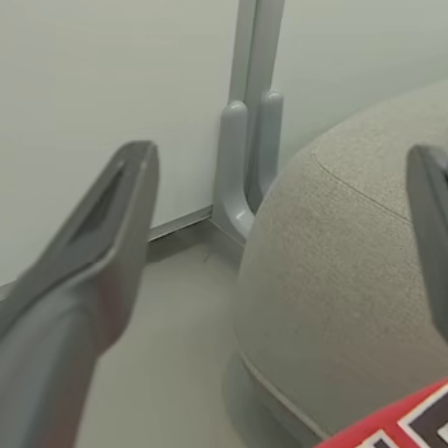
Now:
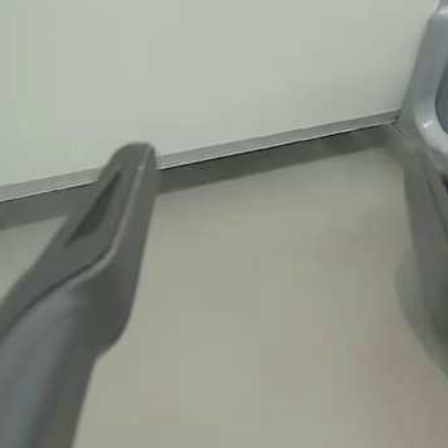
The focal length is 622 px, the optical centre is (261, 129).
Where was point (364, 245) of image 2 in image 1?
[190, 353]
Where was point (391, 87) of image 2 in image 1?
[197, 184]
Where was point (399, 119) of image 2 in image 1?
[211, 214]
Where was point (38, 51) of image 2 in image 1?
out of view
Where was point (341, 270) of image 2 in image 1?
[167, 387]
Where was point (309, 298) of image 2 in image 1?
[133, 428]
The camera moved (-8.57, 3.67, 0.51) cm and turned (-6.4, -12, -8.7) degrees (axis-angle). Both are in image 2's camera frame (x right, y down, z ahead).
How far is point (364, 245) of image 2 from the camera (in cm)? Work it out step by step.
In image 1: (190, 353)
Lens distortion: small
Corrected for the turn = (190, 353) rotated by (6.4, 12, 8.7) degrees = (294, 273)
Shift in x = 294 − 364 = -70 px
Pixels from centre = 294 − 261 = 33 px
Depth = (focal length × move right − pixels from centre × move ahead) ÷ shift = (622 × (-8.57) − 33 × 0.51) ÷ (-70) = (-5330.54 − 16.83) ÷ (-70) = -5347.37 ÷ (-70) = 76.4 cm
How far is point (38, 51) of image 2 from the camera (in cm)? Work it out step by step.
In image 1: out of view, so can't triangulate
Depth by eye ≈ 56.1 cm
